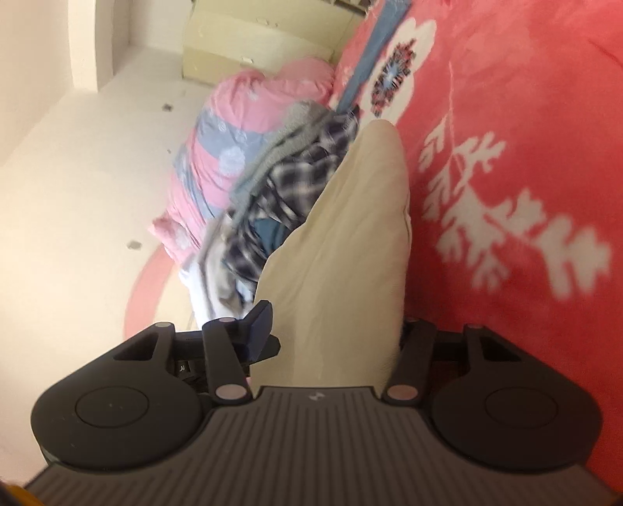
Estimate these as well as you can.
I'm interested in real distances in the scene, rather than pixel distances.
the spot at pixel (407,136) distance from the spot at pixel (207,456)	10.7 inches
Distance (the spot at pixel (271,27), the spot at pixel (537,345))	94.7 inches
more distant: the spot at pixel (537,345) or the spot at pixel (190,30)	the spot at pixel (190,30)
farther item, the spot at pixel (207,456) vs the spot at pixel (407,136)	the spot at pixel (407,136)
